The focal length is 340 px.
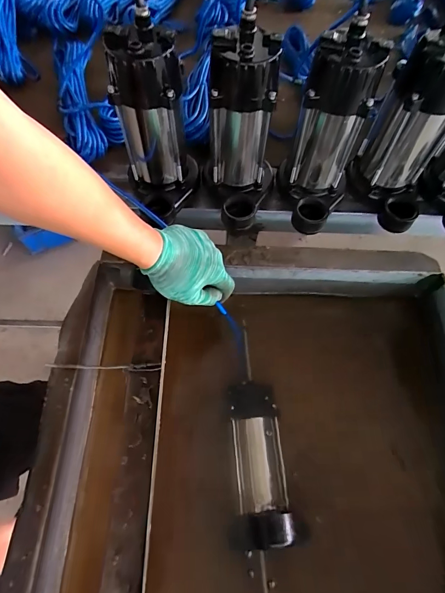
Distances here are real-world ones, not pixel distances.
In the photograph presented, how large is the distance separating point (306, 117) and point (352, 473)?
53.8 cm

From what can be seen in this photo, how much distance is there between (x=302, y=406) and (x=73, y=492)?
374 millimetres

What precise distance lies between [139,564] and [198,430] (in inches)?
8.67

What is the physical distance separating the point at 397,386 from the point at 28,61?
103.3 cm

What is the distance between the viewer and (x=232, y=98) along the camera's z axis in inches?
17.62

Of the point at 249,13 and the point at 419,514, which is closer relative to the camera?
the point at 249,13

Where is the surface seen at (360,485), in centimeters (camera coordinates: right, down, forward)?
(21.1, 28.9, 52.6)

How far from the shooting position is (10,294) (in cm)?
144.1

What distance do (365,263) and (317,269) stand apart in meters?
0.081

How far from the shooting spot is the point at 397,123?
1.643 ft

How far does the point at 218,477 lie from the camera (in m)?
0.544

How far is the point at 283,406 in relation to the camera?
0.605 meters

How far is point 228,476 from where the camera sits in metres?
0.539

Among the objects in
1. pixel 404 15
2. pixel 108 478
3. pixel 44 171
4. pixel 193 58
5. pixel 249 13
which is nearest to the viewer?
pixel 44 171

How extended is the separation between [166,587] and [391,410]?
1.385ft

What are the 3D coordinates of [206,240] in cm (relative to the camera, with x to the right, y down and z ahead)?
(-2.2, -7.9, 48.8)

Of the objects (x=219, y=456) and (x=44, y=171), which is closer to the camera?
(x=44, y=171)

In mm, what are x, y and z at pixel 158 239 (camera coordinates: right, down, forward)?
(-83, -73, 442)

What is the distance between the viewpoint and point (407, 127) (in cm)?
49.2

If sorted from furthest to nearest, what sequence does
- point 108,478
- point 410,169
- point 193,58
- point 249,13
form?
point 193,58
point 108,478
point 410,169
point 249,13

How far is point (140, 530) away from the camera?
38.0 cm

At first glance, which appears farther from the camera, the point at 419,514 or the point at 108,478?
the point at 108,478

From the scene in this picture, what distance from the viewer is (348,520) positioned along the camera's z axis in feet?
1.689
